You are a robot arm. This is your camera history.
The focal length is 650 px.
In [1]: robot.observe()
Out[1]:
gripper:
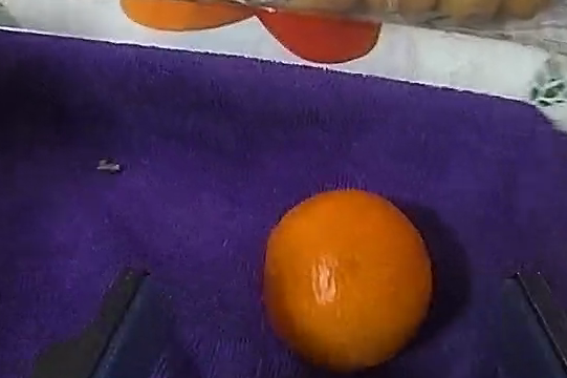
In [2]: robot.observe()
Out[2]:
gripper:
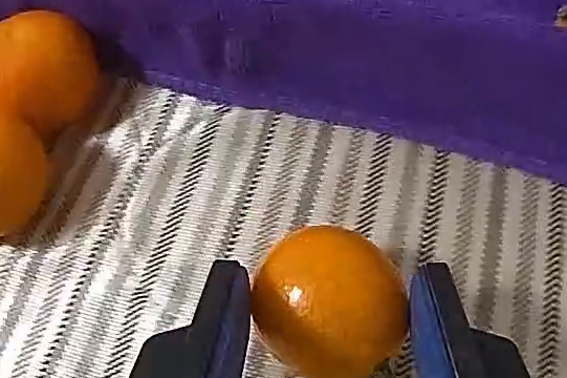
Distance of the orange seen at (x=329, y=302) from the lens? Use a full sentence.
Looking through the camera, the orange seen at (x=329, y=302) is about 11.4cm away.

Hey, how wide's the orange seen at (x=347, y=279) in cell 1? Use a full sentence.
The breadth of the orange seen at (x=347, y=279) in cell 1 is about 4.1cm.

